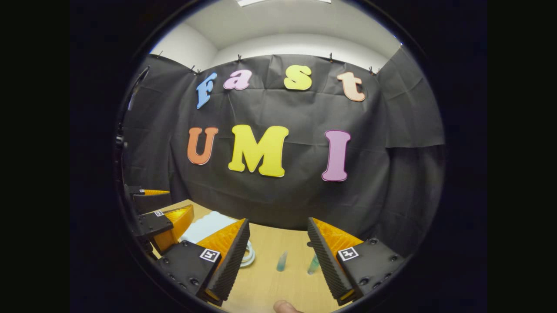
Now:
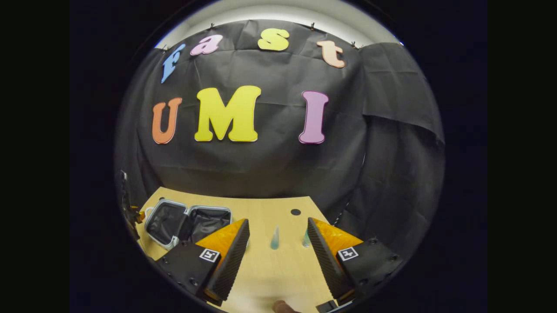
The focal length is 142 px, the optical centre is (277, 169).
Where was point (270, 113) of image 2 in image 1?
[297, 152]
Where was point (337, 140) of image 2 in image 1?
[361, 176]
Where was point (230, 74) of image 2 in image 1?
[262, 113]
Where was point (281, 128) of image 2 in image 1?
[306, 166]
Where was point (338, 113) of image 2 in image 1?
[362, 150]
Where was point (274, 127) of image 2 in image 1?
[300, 165]
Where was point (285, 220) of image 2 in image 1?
[299, 250]
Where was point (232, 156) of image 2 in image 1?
[260, 188]
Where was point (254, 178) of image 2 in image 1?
[278, 209]
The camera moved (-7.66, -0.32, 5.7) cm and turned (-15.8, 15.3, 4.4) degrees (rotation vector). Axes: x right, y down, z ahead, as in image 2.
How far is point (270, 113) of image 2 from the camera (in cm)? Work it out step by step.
Match in image 1: (297, 152)
Lens distortion: too large to triangulate
Depth ≈ 66.3 cm
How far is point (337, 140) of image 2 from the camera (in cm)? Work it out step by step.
Match in image 1: (361, 176)
Lens distortion: too large to triangulate
Depth ≈ 79.5 cm
